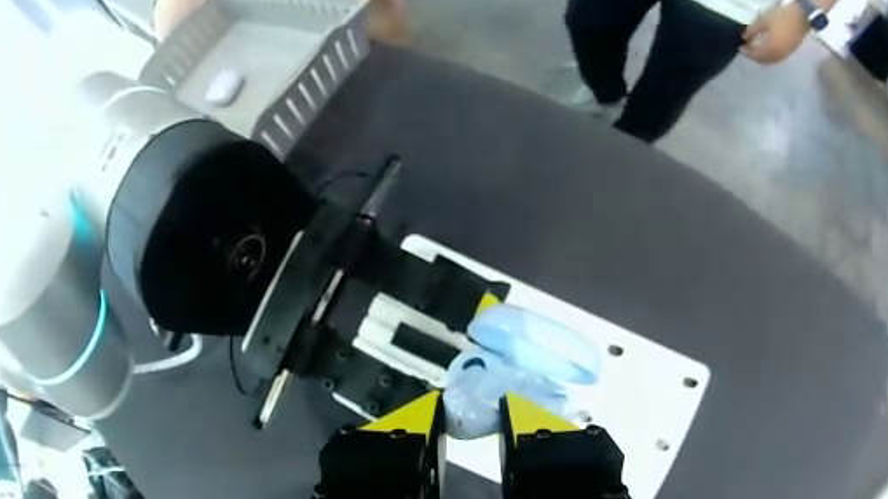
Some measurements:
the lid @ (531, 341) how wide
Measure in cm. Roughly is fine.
2 centimetres.

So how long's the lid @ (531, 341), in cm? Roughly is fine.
5 centimetres.

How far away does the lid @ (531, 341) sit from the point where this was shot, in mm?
118 millimetres.

